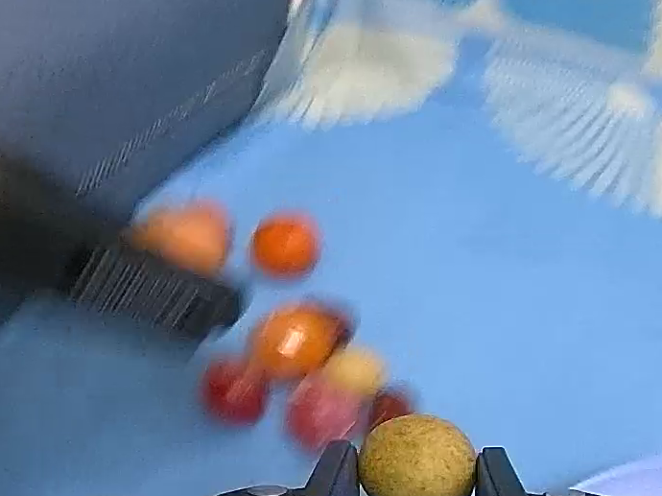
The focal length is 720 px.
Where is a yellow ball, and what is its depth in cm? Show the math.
Pixel: (352, 367)
Edge pixels: (332, 356), (385, 384)
Apparent span = √((385 - 332)² + (384 - 356)²) = 60 px
Physical span ≈ 2.7 cm
Distance from the camera = focal length × physical span / apparent span = 720 × 2.7 / 60 = 32.4 cm
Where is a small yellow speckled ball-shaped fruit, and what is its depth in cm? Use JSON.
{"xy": [415, 462], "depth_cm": 13.7}
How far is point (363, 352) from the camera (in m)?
0.332
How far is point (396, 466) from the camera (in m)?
0.137
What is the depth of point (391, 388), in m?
0.335
